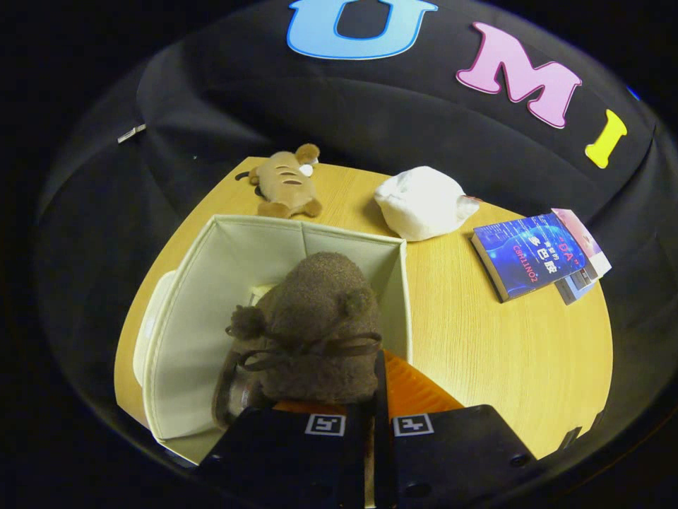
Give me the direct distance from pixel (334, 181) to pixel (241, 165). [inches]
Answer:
11.2
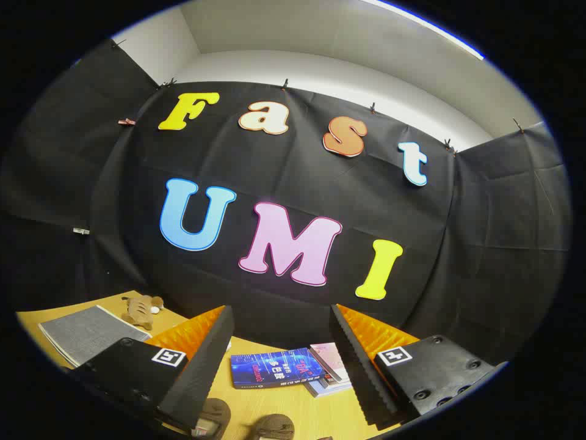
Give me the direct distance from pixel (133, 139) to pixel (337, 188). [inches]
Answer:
49.2
